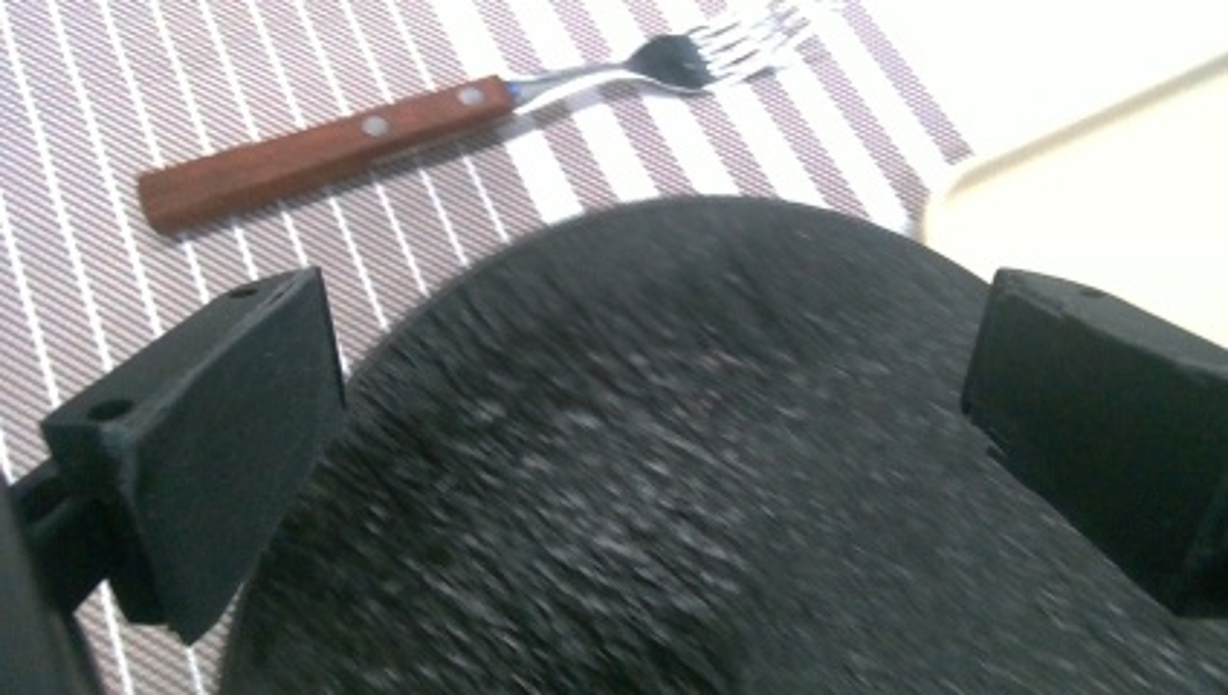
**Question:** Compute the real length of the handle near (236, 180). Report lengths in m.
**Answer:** 0.10

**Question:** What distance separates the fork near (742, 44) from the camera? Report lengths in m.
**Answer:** 0.20

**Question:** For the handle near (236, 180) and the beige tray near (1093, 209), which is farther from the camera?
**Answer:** beige tray

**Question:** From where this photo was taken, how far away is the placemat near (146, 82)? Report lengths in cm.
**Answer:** 17

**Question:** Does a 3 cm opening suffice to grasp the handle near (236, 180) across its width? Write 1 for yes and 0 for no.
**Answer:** 1

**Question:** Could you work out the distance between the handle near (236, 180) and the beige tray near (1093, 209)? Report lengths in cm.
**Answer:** 25

